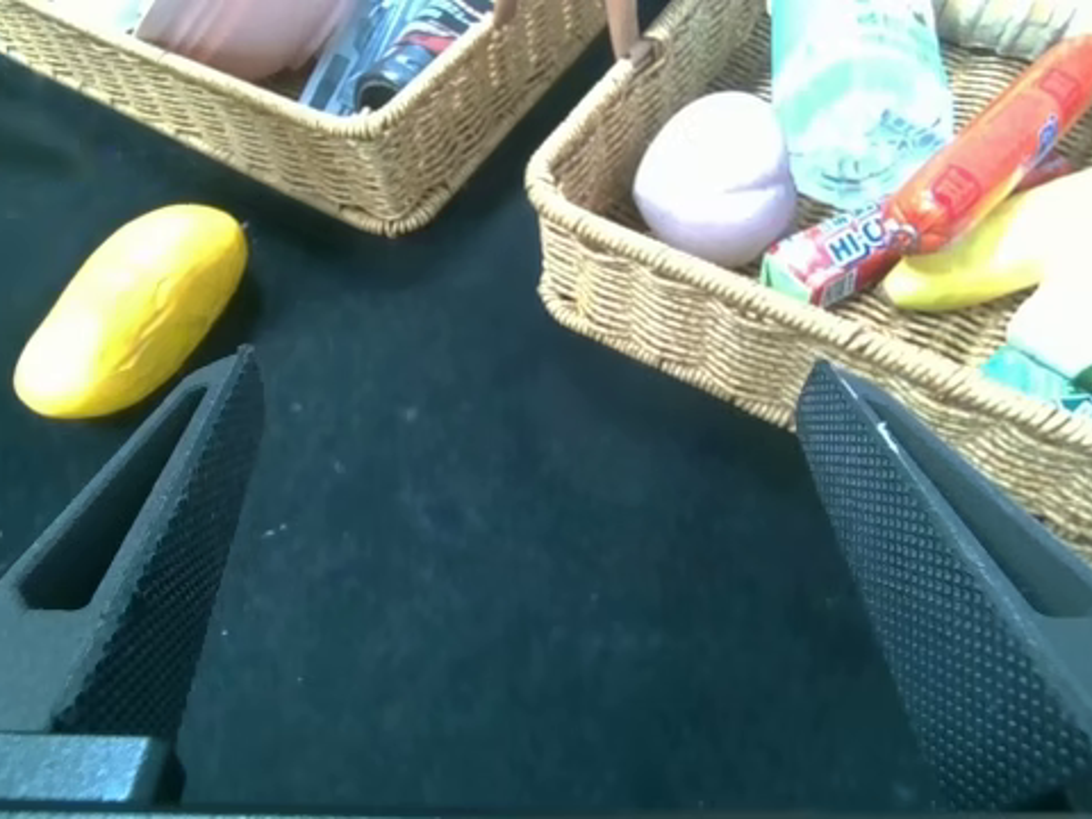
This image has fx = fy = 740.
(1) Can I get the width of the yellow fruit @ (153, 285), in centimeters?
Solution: 5.8 centimeters.
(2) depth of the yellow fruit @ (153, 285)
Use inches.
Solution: 12.5 inches.
